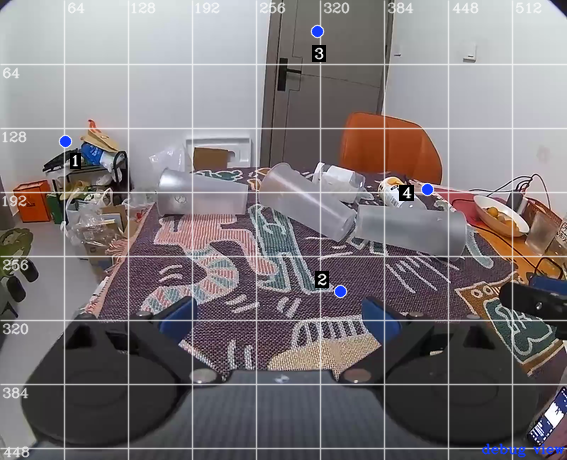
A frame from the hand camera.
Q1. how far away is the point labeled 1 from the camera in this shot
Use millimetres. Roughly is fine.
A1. 1395 millimetres

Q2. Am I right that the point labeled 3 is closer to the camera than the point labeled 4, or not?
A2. no

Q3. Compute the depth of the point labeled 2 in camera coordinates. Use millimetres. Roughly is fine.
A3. 313 millimetres

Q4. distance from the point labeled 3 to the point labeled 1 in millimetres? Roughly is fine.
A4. 1935 millimetres

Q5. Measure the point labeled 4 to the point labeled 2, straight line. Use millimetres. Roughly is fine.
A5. 482 millimetres

